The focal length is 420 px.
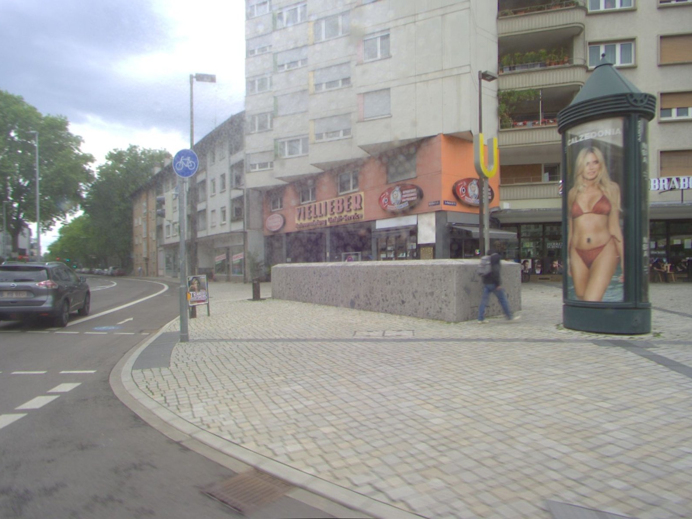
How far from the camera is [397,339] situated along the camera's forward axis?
27.5ft

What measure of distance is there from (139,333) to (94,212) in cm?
7399

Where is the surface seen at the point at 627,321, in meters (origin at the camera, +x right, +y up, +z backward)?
(5.28, -1.12, -8.20)

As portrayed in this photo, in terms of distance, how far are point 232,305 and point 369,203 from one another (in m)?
10.8

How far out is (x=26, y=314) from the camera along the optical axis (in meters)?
9.97

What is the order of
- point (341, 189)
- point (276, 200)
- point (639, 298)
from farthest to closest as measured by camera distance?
point (276, 200)
point (341, 189)
point (639, 298)

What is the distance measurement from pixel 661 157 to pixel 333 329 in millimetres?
21239

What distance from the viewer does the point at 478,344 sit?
771 centimetres

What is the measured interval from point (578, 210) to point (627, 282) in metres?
1.60

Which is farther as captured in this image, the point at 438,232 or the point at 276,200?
the point at 276,200

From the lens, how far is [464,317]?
10.4m

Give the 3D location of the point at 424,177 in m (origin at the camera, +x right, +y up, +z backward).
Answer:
(3.72, 3.73, -20.39)

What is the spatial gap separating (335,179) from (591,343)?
20.2m

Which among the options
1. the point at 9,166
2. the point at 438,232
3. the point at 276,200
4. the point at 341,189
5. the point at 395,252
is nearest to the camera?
the point at 438,232

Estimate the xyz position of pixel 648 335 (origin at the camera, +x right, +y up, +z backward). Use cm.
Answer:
(577, -139, -835)

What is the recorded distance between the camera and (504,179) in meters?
24.5

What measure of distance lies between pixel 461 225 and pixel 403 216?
2.90m

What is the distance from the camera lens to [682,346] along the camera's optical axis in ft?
24.4

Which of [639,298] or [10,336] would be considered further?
[10,336]

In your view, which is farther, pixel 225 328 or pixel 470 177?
pixel 470 177

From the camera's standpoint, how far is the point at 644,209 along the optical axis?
8.33m

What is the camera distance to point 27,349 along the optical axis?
8095 mm

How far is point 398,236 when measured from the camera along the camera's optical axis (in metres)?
21.3
